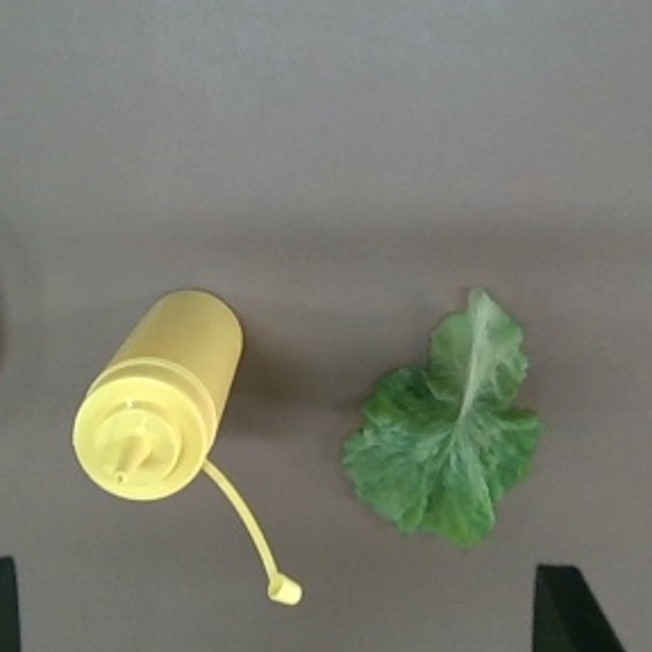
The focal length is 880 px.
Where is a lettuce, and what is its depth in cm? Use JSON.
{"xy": [444, 444], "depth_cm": 56.0}
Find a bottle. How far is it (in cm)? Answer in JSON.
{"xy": [146, 421], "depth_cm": 39.1}
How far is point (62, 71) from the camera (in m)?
0.529
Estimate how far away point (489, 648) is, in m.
0.609
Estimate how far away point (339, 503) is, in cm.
58.7
